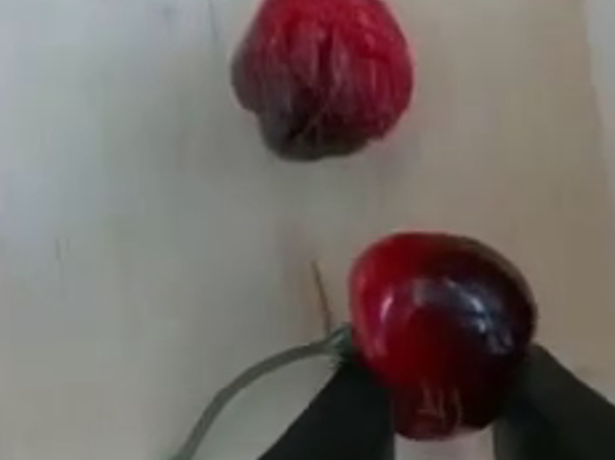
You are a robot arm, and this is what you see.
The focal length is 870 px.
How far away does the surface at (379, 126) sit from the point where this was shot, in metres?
0.094 m from the camera.
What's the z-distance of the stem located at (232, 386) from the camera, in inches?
It's roughly 4.4 in from the lens.
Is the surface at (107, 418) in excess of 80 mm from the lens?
yep
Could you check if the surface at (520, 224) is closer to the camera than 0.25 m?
yep
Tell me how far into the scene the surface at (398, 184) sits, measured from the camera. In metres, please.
It's about 0.108 m away.
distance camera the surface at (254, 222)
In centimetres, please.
10.9 cm from the camera.
